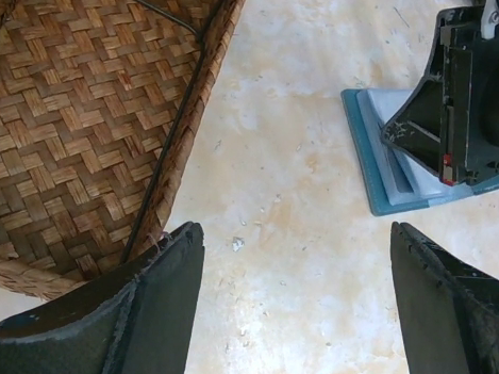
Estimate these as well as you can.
> How far is it from the fingertips to the brown woven tray at 51,159?
(A) 16.7 centimeters
(B) 90.8 centimeters
(C) 29.4 centimeters
(D) 51.6 centimeters
A
